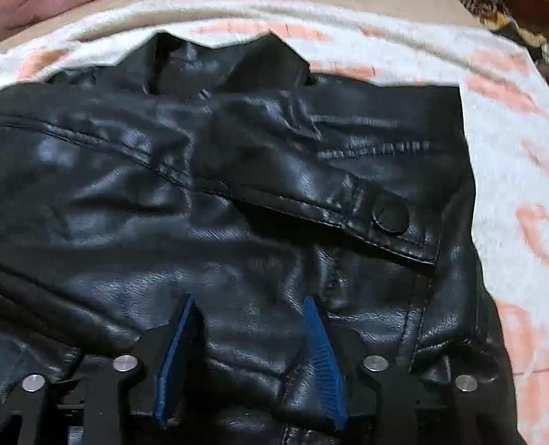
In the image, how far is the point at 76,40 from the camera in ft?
1.159

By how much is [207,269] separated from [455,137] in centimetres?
16.8

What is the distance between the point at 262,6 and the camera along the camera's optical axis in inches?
15.54

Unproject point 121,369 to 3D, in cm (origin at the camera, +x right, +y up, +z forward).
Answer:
(-3.9, -3.9, 7.0)

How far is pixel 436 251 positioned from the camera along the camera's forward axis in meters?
0.136

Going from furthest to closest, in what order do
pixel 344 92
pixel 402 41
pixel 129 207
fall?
pixel 402 41, pixel 344 92, pixel 129 207

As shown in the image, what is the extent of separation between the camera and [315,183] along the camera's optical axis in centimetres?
15.0

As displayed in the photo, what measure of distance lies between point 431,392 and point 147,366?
77mm

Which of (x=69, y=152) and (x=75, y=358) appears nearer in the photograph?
(x=75, y=358)

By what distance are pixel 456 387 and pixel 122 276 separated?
5.43 inches

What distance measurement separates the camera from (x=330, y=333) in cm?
9.5

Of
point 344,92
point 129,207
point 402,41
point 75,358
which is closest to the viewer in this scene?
point 75,358

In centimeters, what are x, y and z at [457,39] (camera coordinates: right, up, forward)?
(33.1, 32.1, 42.0)

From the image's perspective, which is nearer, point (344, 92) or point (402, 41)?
point (344, 92)

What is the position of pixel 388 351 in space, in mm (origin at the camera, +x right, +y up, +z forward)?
(48, -53, 117)

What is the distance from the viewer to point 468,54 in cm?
36.9

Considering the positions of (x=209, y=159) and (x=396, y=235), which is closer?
(x=396, y=235)

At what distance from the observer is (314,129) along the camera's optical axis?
0.581 ft

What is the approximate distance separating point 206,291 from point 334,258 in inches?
2.33

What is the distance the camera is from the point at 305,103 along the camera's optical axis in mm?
180

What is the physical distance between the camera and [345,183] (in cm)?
14.9

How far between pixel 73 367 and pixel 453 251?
0.184 metres

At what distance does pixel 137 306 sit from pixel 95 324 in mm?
22
